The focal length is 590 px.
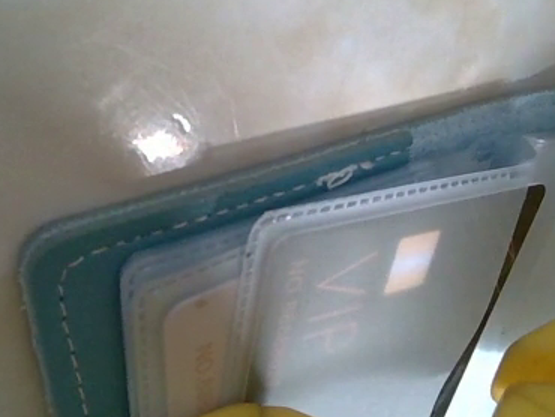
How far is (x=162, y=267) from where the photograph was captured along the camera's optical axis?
2.69 inches

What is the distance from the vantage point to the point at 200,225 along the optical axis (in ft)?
0.234

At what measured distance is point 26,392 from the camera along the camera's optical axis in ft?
0.241

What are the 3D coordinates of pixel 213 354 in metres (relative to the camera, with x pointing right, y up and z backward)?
(-0.009, -0.020, -0.079)

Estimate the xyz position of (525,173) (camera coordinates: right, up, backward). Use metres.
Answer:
(0.040, 0.006, -0.097)

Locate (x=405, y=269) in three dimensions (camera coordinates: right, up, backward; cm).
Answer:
(2.0, -1.0, -9.4)

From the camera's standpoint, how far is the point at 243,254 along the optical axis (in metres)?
0.074

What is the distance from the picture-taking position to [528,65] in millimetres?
105

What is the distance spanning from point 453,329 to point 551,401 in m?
0.020

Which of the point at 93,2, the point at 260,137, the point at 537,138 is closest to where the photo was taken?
the point at 93,2

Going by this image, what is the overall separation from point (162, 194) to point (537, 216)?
7.1 centimetres

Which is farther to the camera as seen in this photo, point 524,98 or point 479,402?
point 479,402

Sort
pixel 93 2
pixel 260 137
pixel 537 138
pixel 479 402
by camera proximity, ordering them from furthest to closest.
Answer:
1. pixel 479 402
2. pixel 537 138
3. pixel 260 137
4. pixel 93 2

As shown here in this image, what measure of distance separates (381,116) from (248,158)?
2.4 centimetres

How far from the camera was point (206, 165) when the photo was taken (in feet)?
0.238

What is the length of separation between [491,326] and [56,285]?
0.298 feet

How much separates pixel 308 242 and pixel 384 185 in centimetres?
1.5

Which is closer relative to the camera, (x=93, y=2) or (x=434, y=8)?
(x=93, y=2)

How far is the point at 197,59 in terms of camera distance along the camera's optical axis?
6.4cm

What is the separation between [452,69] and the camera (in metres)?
0.093

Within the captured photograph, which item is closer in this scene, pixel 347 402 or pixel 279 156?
pixel 279 156

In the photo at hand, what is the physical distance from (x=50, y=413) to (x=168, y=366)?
0.061 feet

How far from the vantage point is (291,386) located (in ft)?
0.307
